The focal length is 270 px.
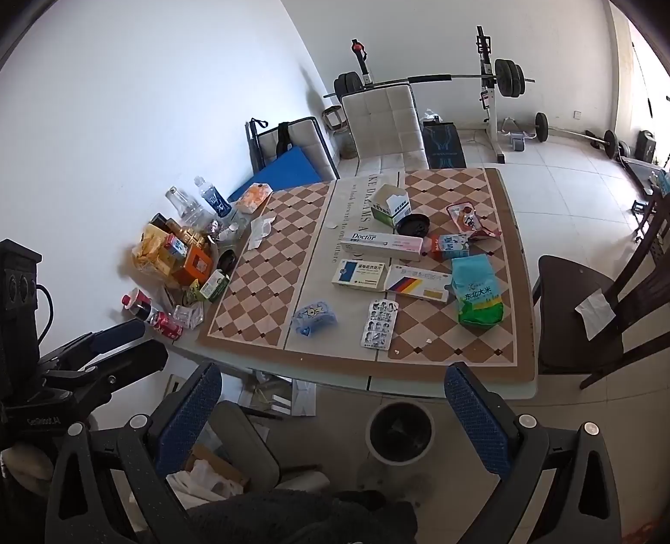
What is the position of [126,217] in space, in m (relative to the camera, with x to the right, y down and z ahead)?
(-0.723, -0.203, 0.704)

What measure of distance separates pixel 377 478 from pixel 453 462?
0.330 metres

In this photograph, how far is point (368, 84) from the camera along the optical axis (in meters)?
1.687

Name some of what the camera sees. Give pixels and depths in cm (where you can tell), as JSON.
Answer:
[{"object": "round bin", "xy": [400, 431], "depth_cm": 89.0}, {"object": "crumpled tissue", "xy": [261, 230], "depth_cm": 86.5}, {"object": "blister pack", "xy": [379, 325], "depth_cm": 54.2}, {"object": "checkered table", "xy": [257, 310], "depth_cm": 68.2}, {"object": "dark wooden chair", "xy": [565, 304]}, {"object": "green-blue rice bag", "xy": [477, 292], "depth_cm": 47.2}]

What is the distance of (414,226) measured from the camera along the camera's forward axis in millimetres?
654

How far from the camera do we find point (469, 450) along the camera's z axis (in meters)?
0.813

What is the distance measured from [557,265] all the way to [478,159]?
148.4 cm

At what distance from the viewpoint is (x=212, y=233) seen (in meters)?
0.898

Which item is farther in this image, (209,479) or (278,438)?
(278,438)

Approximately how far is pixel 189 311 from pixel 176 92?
943 mm

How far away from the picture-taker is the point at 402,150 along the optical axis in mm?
1397

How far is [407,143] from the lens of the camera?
134.9cm

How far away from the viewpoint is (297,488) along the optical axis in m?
0.730

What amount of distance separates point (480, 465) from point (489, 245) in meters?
0.906

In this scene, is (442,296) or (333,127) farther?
(333,127)

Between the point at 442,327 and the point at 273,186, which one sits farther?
the point at 273,186

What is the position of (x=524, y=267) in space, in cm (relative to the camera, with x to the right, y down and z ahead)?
(42.5, -1.6, 48.5)

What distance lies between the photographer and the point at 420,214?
658mm
